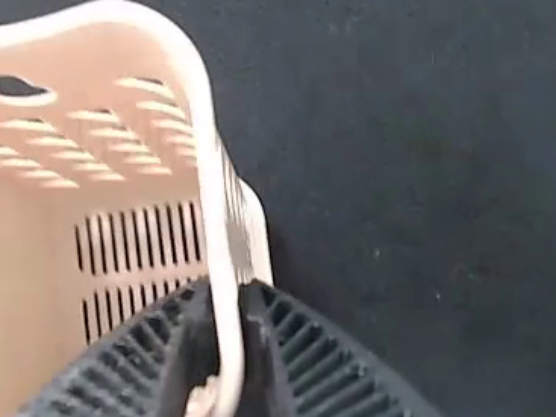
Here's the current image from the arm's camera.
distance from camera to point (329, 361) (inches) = 4.1
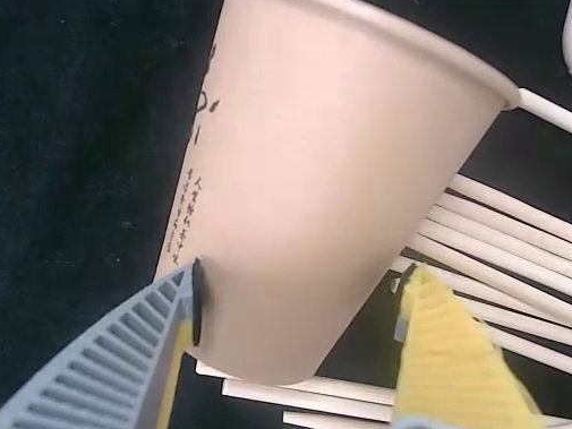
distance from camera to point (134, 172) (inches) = 6.3
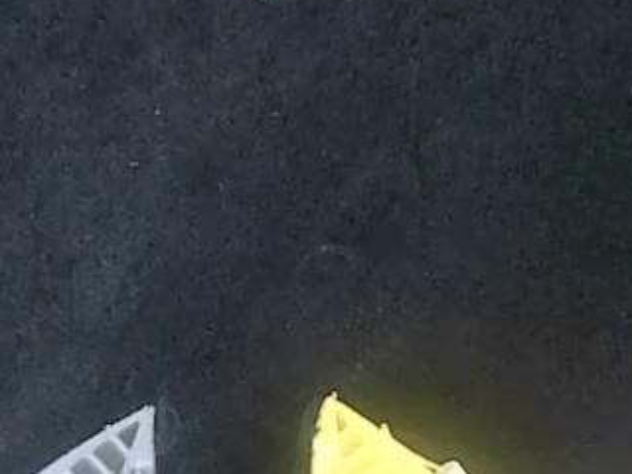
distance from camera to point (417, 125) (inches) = 6.2
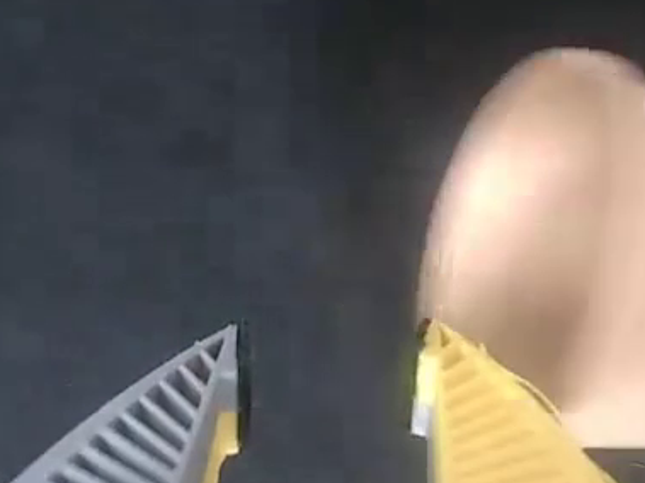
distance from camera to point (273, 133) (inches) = 6.7
